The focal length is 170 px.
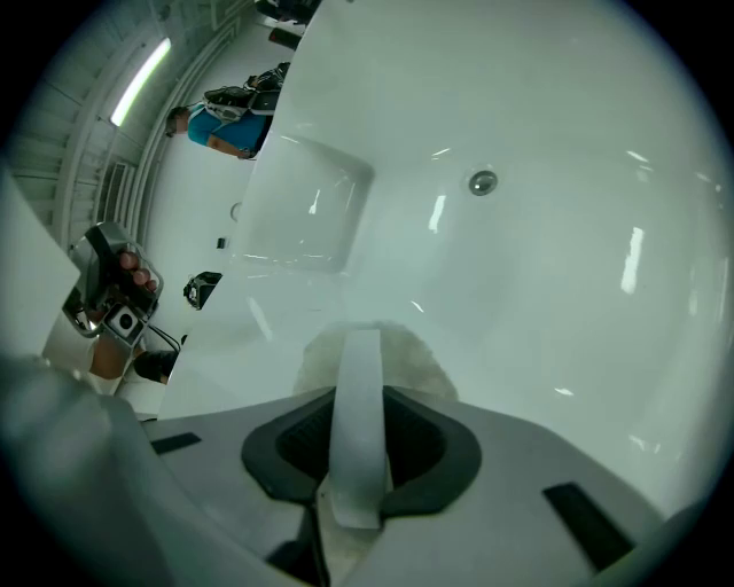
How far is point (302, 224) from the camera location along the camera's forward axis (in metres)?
0.650

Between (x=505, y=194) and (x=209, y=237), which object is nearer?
(x=505, y=194)

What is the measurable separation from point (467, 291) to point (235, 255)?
839 millimetres

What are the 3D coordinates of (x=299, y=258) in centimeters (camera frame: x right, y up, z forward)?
(-27.6, 18.0, 68.0)

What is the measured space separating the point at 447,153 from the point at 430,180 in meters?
0.091

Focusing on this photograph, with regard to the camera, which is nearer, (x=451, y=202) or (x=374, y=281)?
(x=451, y=202)

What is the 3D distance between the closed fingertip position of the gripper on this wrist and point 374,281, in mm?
452

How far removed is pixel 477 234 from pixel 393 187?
0.352 metres

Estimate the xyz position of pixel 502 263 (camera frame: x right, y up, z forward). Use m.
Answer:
(0.249, 0.071, 0.267)

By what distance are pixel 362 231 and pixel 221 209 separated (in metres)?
2.799

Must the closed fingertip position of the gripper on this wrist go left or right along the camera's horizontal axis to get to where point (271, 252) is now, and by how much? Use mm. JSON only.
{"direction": "left", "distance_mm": 389}

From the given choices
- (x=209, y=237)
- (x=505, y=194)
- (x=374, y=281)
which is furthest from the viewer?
(x=209, y=237)

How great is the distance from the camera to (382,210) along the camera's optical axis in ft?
1.806

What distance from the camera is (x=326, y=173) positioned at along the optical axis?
61.2 cm

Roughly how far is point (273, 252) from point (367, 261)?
40.2 cm

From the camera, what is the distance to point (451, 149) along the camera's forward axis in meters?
0.344

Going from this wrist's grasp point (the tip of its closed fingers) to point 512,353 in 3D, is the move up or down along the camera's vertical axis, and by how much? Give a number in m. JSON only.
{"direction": "down", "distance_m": 0.035}

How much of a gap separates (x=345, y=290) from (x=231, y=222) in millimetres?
2749

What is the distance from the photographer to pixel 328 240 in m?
0.683

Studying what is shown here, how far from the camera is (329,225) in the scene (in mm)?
670

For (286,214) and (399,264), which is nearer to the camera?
(399,264)

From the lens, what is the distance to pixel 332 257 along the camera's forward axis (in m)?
0.698

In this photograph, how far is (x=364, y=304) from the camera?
22.28 inches

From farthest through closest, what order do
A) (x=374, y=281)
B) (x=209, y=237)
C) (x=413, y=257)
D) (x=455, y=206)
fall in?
1. (x=209, y=237)
2. (x=374, y=281)
3. (x=413, y=257)
4. (x=455, y=206)

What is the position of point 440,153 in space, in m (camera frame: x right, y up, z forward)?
(0.203, 0.408, 0.367)

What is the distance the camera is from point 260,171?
0.553 m

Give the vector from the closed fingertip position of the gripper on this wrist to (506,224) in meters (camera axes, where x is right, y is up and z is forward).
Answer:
(0.272, 0.201, 0.155)
